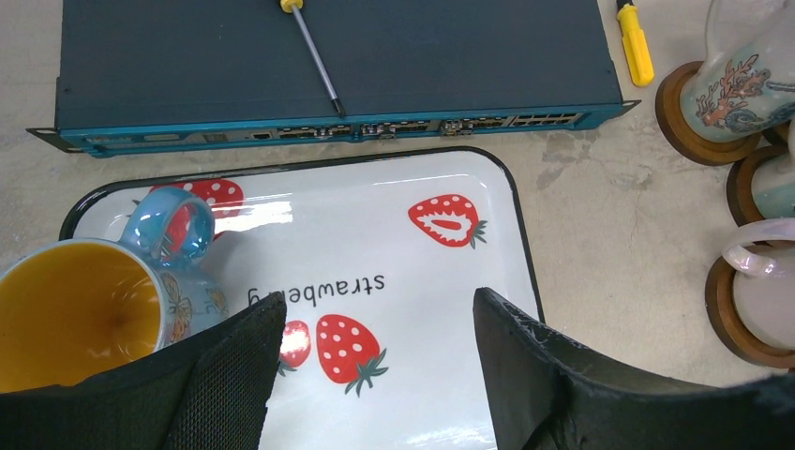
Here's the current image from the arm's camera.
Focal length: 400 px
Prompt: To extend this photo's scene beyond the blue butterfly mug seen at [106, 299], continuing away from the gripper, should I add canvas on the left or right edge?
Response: Left

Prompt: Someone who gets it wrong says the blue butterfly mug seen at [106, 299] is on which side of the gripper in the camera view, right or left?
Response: Right

